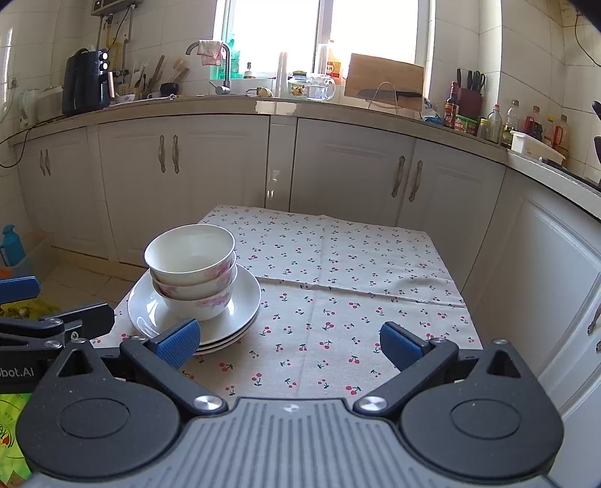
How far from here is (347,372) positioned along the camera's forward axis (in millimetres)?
306

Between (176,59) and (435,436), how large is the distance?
63.65 inches

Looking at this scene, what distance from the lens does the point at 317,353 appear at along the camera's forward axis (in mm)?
329

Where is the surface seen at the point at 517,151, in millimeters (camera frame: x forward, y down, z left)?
(714, -390, -830)

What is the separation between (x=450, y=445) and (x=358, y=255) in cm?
52.7

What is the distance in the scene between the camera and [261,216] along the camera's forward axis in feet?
2.183

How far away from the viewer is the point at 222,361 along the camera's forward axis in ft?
1.014

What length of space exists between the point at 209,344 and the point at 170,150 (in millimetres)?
839

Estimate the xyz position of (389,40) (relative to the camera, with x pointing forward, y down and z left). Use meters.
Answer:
(1.024, -1.089, -0.494)

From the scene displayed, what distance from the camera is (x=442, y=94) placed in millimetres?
1012

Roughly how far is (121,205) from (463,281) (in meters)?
1.467

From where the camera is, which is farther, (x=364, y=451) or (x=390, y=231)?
(x=390, y=231)

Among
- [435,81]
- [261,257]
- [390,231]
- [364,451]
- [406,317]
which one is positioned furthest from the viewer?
[435,81]

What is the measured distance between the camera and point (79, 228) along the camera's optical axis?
1.130m

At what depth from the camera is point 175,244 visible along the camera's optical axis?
343mm

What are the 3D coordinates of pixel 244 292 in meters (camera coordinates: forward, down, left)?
(0.382, 0.049, 0.064)

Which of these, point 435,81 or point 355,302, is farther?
point 435,81

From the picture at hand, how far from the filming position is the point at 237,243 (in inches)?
21.83

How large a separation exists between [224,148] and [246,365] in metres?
0.761

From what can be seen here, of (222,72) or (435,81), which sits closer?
(435,81)

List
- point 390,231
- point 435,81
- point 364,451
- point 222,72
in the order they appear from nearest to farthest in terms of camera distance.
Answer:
point 364,451, point 390,231, point 435,81, point 222,72

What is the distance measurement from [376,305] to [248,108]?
67.0 centimetres

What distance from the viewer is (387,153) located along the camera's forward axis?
80.3 centimetres
